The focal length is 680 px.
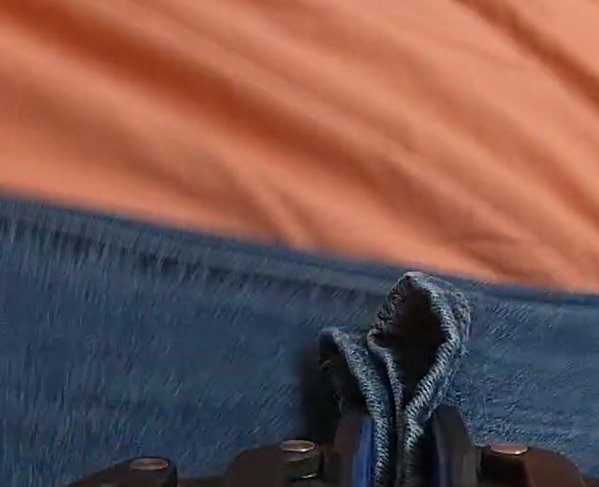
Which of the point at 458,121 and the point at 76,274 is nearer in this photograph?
the point at 76,274

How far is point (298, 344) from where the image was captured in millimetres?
163

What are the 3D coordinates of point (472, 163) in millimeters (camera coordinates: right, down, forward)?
(70, -33, 269)

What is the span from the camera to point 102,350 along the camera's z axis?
14.6 cm

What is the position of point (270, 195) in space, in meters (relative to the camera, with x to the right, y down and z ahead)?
(-0.009, -0.015, 0.213)

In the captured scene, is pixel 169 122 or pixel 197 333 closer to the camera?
pixel 197 333

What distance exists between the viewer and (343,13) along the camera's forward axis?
1.034ft

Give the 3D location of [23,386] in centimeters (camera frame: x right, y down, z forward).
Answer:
(-6.0, 3.0, 13.5)

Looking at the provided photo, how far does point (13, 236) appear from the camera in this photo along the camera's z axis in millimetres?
149

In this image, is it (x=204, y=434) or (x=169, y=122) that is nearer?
(x=204, y=434)

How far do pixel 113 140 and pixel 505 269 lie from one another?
0.142m

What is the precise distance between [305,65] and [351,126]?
0.033m

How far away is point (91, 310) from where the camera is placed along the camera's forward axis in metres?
0.149

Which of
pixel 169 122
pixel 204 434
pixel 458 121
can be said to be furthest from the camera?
pixel 458 121

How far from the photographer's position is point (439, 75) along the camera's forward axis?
308mm

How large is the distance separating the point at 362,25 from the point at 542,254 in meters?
0.143

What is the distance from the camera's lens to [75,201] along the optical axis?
179mm

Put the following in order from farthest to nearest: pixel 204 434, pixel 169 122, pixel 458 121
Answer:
1. pixel 458 121
2. pixel 169 122
3. pixel 204 434

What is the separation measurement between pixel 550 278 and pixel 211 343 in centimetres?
14.2

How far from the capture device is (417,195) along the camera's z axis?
0.245 meters

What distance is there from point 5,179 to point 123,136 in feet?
0.142

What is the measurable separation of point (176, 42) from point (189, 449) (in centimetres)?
15.7

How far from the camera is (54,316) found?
5.72 inches
